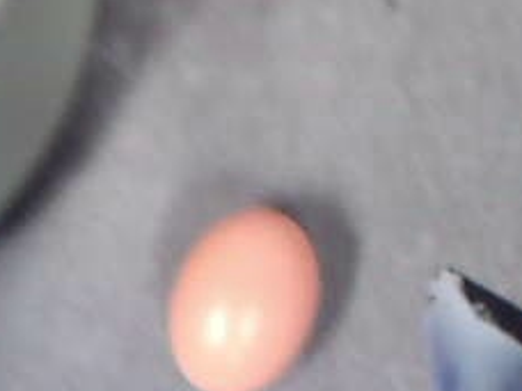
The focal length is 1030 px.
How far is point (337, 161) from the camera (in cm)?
34.5
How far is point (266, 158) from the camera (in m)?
0.36
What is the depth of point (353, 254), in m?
0.34
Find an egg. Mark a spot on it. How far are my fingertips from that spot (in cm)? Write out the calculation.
Where the fingertips would meet: at (134, 294), depth ≈ 13.4 cm
Egg: at (246, 291), depth ≈ 31.0 cm
Ahead = object depth - fingertip depth = 31.0 - 13.4 = 17.6 cm
Right of the fingertips ≈ 3.3 cm
Down from the fingertips ≈ 3.3 cm
Distance = √(ahead² + right² + down²) = √(17.6² + 3.3² + 3.3²) = 18.2 cm
